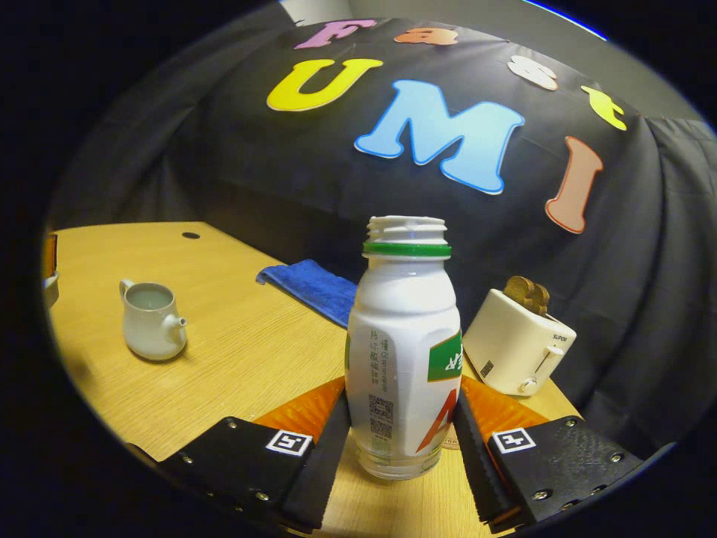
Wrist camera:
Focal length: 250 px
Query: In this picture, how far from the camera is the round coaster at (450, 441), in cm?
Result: ~15 centimeters
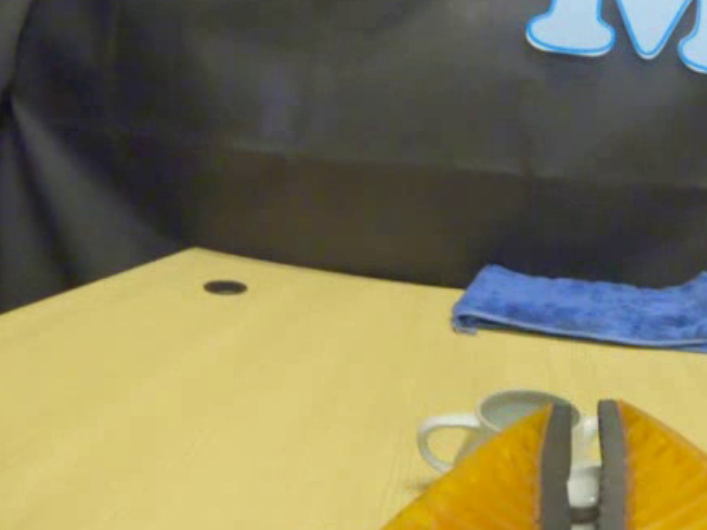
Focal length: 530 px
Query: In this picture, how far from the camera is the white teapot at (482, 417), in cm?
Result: ~28 centimeters
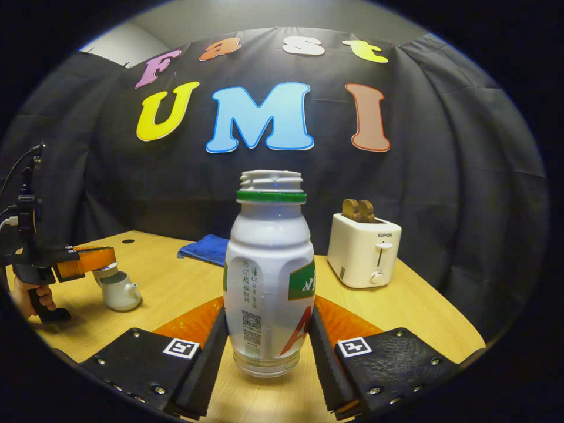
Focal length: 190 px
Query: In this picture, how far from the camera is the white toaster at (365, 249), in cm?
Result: ~35 centimeters
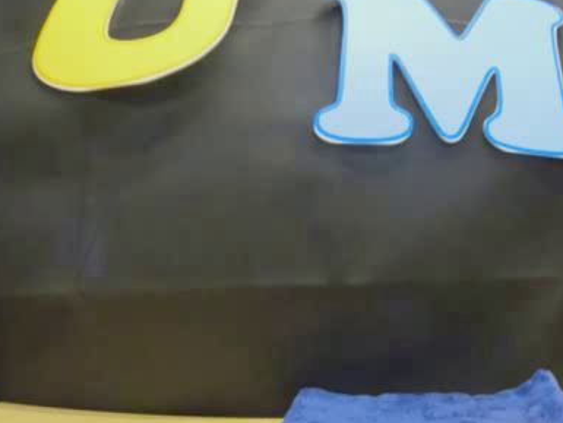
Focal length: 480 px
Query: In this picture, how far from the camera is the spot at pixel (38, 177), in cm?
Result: ~58 centimeters
